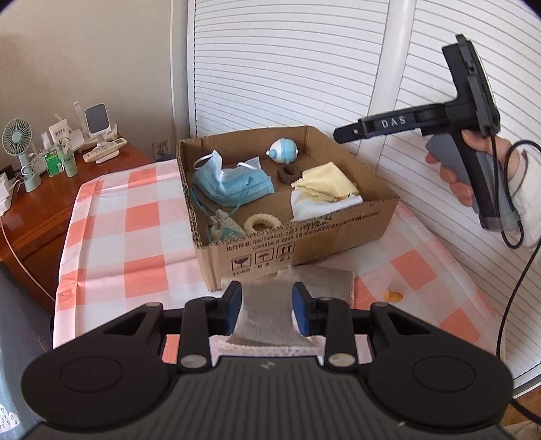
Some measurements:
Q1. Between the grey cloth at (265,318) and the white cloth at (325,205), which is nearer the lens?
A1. The grey cloth

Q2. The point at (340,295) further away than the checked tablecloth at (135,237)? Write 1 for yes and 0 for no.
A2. 0

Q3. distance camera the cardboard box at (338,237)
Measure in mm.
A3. Roughly 289 mm

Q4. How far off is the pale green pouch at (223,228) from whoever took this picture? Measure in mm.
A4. Roughly 290 mm

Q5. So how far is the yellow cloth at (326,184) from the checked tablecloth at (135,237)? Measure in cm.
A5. Roughly 28.7 cm

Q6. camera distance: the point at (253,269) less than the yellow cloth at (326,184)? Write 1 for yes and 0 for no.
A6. 1

